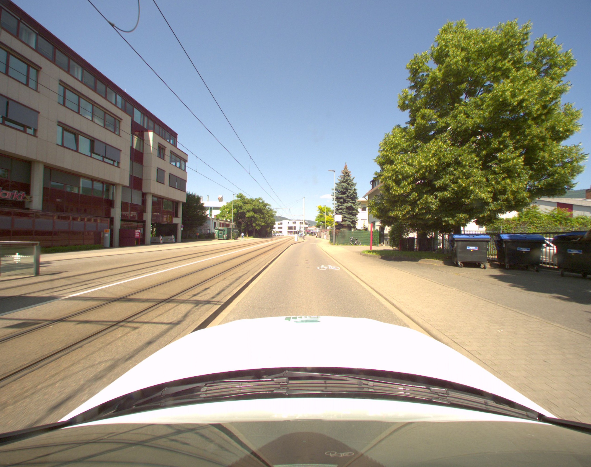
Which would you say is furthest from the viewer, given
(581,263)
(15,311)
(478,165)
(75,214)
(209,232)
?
(209,232)

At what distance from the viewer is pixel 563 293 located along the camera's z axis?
4984mm

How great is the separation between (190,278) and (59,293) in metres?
2.71

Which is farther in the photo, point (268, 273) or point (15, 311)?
point (268, 273)

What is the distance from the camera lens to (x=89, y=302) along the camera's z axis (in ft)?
14.1

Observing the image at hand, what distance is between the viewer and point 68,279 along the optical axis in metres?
6.47

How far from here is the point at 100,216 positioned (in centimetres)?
2406

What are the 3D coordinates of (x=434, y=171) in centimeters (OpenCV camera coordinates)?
(571, -254, 936)

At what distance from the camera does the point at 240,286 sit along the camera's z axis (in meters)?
5.96

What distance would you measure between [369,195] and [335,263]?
25093 mm

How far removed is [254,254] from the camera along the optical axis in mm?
14552

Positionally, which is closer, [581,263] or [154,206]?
[581,263]

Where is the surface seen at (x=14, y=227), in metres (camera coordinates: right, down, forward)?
(-19.86, -0.36, 15.41)

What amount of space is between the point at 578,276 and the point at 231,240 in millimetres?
43105

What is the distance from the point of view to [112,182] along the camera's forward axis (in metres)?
24.1

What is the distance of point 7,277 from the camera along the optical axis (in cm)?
682

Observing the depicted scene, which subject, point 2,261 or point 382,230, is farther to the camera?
point 382,230

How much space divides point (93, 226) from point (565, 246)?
31.9 meters

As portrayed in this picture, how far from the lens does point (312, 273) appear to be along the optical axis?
8.49m

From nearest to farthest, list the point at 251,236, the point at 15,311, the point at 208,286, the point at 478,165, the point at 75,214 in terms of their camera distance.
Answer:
the point at 15,311 → the point at 208,286 → the point at 478,165 → the point at 75,214 → the point at 251,236

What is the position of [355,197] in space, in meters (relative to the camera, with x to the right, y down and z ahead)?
(8.88, -5.48, 35.13)

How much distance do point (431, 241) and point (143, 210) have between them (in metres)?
34.3

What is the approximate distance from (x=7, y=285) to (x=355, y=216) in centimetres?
3369
